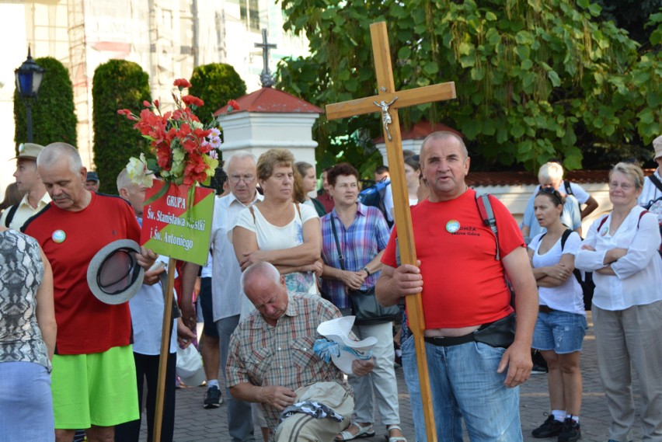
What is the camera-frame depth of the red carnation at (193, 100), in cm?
523.0
